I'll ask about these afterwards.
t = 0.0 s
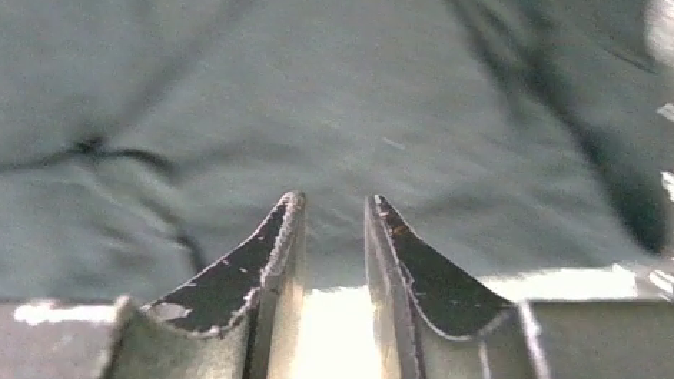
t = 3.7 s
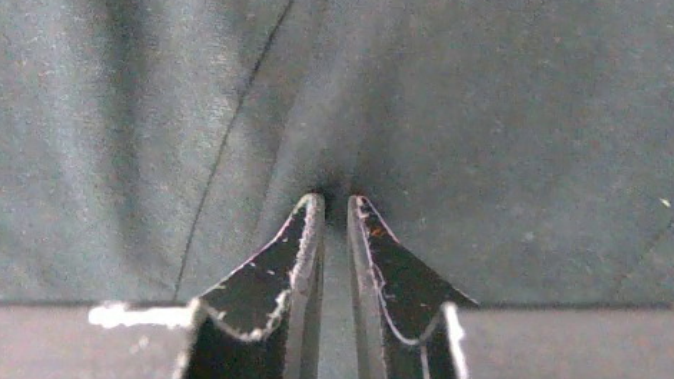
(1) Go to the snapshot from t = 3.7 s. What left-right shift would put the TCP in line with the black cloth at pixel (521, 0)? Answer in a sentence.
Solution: The left/right gap between the gripper fingers and the black cloth at pixel (521, 0) measures 4.4 centimeters right.
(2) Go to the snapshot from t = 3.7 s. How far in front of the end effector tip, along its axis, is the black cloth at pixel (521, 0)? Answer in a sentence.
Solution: The approach depth from the fingertips to the black cloth at pixel (521, 0) is about 2.6 centimeters.
